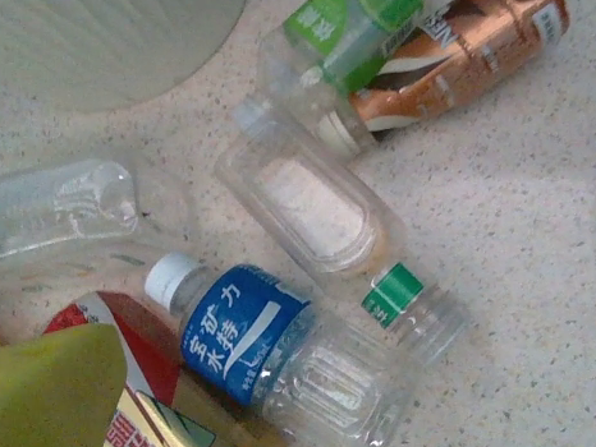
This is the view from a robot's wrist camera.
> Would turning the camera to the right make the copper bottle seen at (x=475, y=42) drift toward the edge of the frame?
No
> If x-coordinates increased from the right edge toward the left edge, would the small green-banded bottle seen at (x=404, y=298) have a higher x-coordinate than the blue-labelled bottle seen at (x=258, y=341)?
No
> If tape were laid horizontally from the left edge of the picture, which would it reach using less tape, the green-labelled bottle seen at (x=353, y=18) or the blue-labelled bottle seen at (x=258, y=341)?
The blue-labelled bottle
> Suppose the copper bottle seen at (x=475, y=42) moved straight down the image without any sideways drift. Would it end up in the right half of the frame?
Yes
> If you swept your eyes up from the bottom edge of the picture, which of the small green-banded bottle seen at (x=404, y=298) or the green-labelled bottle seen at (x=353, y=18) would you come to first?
The small green-banded bottle
